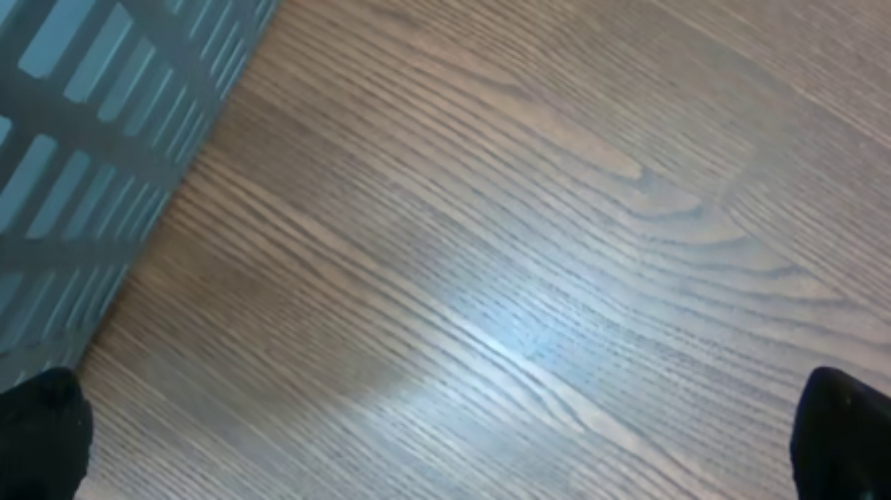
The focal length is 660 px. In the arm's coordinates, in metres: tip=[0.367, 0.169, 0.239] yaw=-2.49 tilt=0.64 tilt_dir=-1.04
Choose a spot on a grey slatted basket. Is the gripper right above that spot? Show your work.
Grey slatted basket: at (7, 57)
Where the gripper would land: (366, 328)
Offset right in the image ≈ -0.070 m
Offset up in the image ≈ 0.057 m
Image right, in the arm's axes = (cos(yaw), sin(yaw)) = (cos(-2.49), sin(-2.49)) = (-0.795, -0.606)
Image up, in the arm's axes = (-sin(yaw), cos(yaw)) = (0.606, -0.795)
Move = offset right · image right + offset up · image up = -0.070 · (-0.795, -0.606) + 0.057 · (0.606, -0.795) = (0.090, -0.003) m
New position = tip + move = (0.367, 0.169) + (0.090, -0.003) = (0.457, 0.166) m
Distance to move = √(0.090² + (-0.003)²) = 0.090 m
Lined up (within 0.02 m)? 0.090 ≥ 0.02, so no
